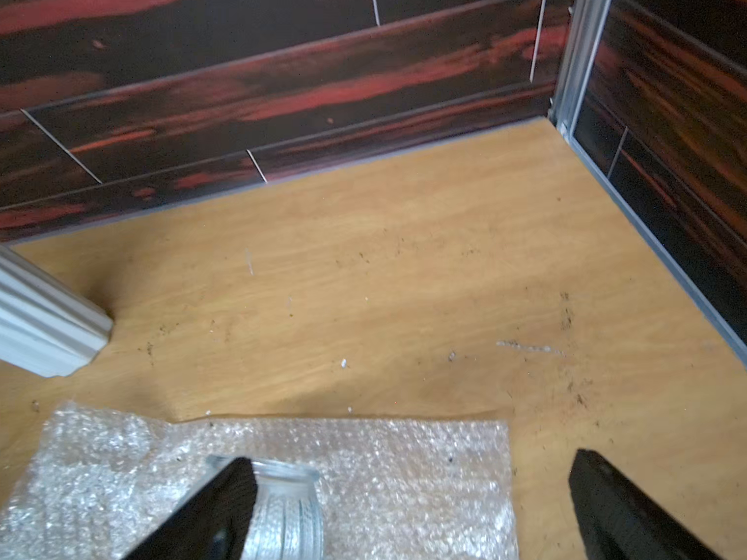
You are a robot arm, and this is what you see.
Going by the hand-eye camera, the hand must shift toward the bubble wrap at (413,489) down.
Lining my fingers up with the bubble wrap at (413,489) takes a sideways move of 0.2 in right.
Distance from the claw tips to the tall white faceted vase at (59,335) is estimated at 17.2 in.
Along the tool axis, the bubble wrap at (413,489) sits beyond the tool tip by 4.3 in.
